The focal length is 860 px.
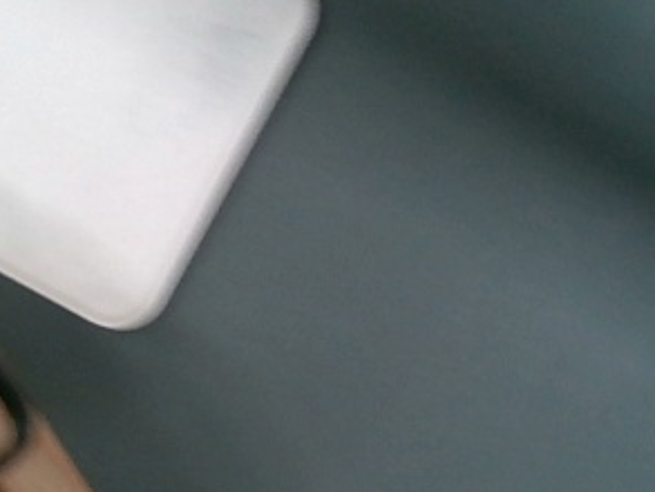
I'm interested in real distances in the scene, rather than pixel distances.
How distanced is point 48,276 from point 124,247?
2.21 inches

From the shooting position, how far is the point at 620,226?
599mm

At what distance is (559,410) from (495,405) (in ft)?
0.147

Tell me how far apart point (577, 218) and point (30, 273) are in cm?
37.1

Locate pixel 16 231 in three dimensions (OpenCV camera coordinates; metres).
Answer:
(-0.211, -0.010, 0.568)

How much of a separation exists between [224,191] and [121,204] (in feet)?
0.229

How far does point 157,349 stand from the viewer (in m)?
0.582

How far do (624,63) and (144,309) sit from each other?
0.356m

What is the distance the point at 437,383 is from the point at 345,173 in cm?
15.7

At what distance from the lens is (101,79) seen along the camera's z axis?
567 millimetres

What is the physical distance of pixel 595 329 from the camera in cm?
60.3

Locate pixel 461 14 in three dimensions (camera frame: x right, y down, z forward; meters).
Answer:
(0.085, -0.149, 0.581)

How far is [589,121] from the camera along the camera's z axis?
1.943 ft

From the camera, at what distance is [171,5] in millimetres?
566

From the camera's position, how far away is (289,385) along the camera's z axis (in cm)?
59.0

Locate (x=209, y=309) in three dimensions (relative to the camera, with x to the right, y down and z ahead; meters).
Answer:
(-0.082, 0.044, 0.583)

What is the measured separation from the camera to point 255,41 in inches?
22.51

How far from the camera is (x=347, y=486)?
1.962 ft
